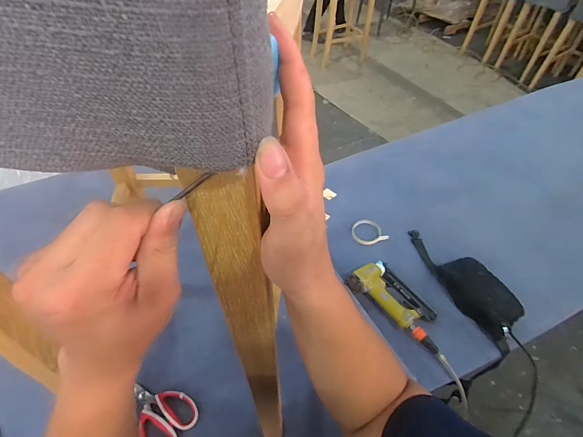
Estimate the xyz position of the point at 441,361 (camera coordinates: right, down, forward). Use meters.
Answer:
(0.332, 0.317, 0.734)

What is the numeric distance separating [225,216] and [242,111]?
0.080 metres

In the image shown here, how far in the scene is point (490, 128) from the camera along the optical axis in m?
1.377

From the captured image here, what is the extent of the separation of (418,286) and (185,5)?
2.843 ft

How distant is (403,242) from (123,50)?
0.921 meters

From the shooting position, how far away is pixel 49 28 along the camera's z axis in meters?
0.107

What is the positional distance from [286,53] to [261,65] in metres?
0.057

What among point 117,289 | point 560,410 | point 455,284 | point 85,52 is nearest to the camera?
point 85,52

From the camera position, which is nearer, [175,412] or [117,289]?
[117,289]

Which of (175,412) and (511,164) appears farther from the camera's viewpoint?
(511,164)

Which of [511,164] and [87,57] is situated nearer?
[87,57]

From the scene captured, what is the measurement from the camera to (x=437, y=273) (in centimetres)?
88.0

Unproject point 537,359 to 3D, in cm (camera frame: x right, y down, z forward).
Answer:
(114.2, 65.9, 154.6)

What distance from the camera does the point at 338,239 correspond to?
0.981m

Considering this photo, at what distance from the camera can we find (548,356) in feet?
5.038

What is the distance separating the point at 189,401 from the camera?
0.636m

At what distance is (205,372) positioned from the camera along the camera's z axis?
0.668 m

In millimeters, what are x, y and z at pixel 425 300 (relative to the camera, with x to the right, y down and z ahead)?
(334, 206, 823)

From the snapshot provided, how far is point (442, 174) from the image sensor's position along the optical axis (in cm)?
129.2

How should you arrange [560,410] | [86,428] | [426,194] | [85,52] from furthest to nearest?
[560,410] > [426,194] > [86,428] > [85,52]

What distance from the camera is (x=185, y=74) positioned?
0.123 meters

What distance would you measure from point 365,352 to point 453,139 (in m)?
1.434

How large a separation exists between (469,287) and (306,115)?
2.467 ft
